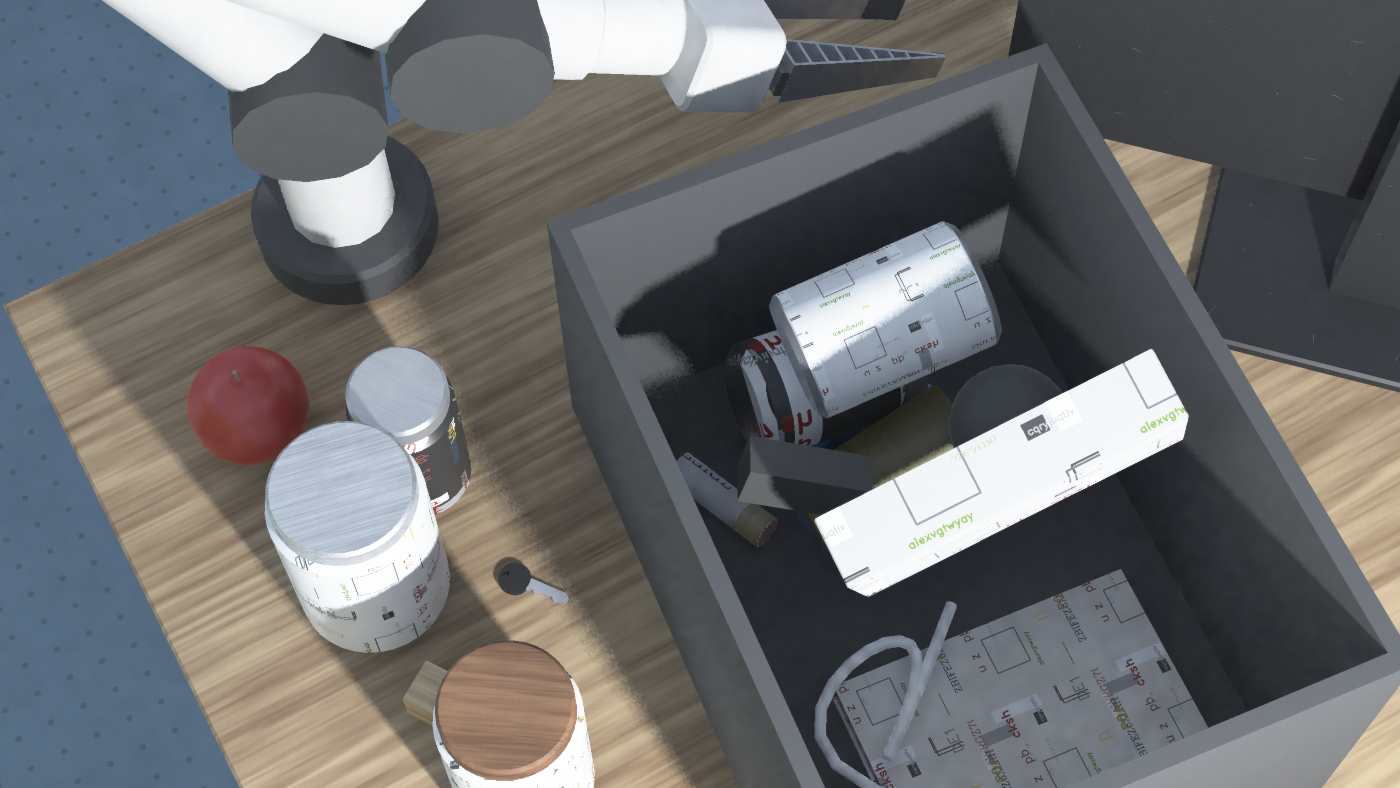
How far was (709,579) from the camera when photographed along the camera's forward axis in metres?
1.12

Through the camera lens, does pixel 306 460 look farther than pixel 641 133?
No

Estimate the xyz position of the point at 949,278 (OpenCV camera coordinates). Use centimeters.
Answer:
(13.3, -6.2, 121.0)

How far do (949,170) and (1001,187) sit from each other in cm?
5.7

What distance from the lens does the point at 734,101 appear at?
51.02 inches

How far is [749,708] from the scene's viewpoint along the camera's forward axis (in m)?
1.14

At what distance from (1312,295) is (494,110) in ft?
1.78

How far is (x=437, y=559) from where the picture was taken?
4.274ft

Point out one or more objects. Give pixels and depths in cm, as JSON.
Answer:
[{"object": "key", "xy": [525, 582], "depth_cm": 135.6}, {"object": "box", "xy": [1005, 475], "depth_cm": 112.2}]

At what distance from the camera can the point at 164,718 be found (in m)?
2.10

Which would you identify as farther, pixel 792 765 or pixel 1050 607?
pixel 1050 607

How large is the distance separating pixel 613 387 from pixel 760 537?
0.634 feet

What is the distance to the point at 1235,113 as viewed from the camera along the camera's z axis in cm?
134.7

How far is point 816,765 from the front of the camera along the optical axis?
130.2 cm

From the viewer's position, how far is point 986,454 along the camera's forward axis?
3.692ft

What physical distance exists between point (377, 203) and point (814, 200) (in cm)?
29.2

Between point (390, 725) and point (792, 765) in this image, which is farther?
point (390, 725)

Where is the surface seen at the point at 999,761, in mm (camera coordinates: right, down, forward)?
(169, 208, 1280)
